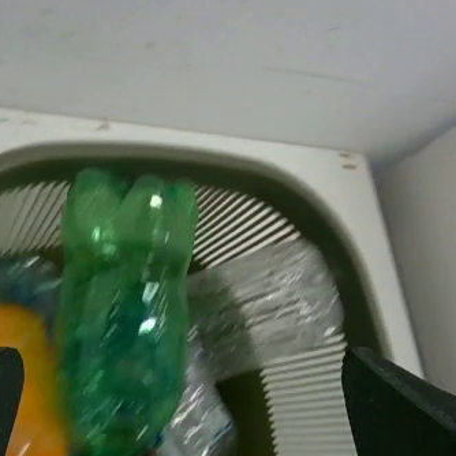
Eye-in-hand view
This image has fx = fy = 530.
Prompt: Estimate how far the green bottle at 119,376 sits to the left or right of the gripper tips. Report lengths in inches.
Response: Left by 1.1 in.

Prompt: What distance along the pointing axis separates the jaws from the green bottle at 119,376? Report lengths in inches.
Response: 1.2 in.

